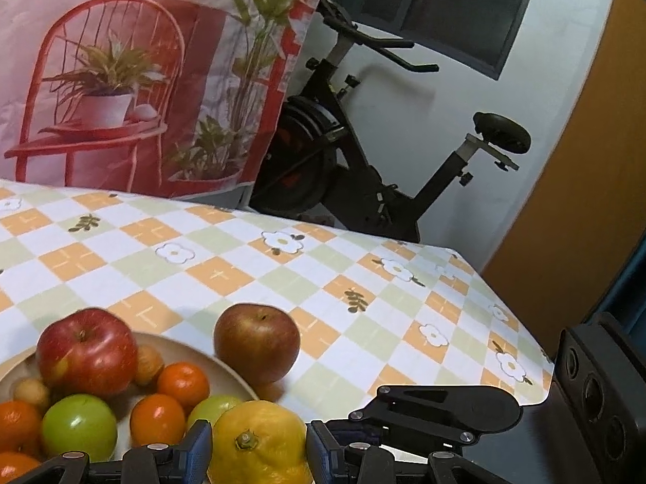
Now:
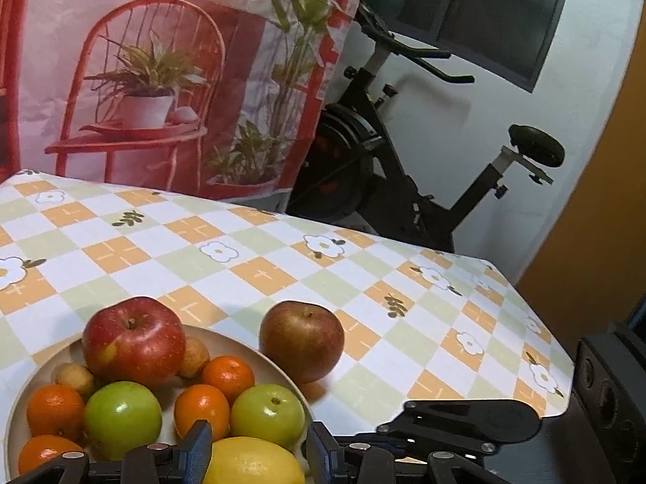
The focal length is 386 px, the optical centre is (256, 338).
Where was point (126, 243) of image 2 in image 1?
[82, 249]
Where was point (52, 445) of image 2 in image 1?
[11, 462]
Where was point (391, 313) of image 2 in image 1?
[351, 308]
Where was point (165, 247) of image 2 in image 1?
[121, 252]
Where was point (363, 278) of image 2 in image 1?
[323, 274]
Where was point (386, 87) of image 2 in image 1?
[348, 78]
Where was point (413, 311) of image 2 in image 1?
[374, 304]
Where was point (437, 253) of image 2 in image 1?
[400, 243]
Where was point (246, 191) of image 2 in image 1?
[208, 186]
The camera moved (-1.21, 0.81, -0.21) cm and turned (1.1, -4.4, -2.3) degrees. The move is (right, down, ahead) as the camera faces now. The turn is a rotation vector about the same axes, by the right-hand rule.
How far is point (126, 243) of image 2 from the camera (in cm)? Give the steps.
Same point in image 1: (82, 249)
Lens distortion: too large to triangulate
Depth ≈ 39.0 cm
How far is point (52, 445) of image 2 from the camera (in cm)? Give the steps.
Same point in image 1: (11, 462)
Lens distortion: too large to triangulate
Depth ≈ 17.7 cm
